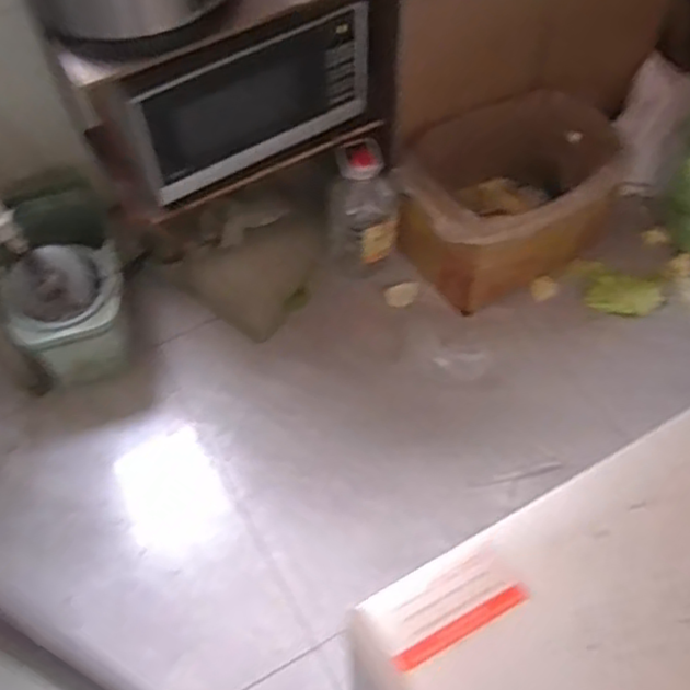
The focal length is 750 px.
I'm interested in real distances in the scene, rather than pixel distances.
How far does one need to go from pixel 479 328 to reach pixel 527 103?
1.848ft

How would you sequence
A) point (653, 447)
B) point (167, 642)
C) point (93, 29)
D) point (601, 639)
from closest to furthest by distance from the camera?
1. point (601, 639)
2. point (653, 447)
3. point (93, 29)
4. point (167, 642)

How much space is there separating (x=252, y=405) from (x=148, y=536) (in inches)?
15.19

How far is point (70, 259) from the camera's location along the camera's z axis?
165.8 cm

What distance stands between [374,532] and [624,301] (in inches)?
34.67

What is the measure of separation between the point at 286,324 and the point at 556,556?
4.366 feet

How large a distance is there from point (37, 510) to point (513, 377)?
1.141 meters

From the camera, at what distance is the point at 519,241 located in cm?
173.0

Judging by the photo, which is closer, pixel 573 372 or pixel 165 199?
pixel 165 199

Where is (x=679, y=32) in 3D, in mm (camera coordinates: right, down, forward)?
(902, -839, 2054)

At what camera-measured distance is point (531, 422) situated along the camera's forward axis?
1.732 meters

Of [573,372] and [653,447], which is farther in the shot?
[573,372]

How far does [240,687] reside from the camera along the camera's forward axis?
4.615 feet

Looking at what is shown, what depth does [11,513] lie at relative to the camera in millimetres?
1667

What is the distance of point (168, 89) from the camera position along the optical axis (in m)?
1.341

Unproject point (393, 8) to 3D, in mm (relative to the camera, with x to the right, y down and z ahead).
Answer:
(96, -656, 1487)

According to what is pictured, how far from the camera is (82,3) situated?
1.221 metres

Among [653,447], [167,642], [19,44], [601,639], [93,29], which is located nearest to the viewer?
[601,639]

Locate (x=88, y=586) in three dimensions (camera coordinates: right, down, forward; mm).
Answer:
(-549, 519, 1590)

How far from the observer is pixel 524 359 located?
183.1 cm

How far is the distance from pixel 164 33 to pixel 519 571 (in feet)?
3.362

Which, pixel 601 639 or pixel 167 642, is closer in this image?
pixel 601 639

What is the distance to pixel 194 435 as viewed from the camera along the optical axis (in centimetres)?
175.1
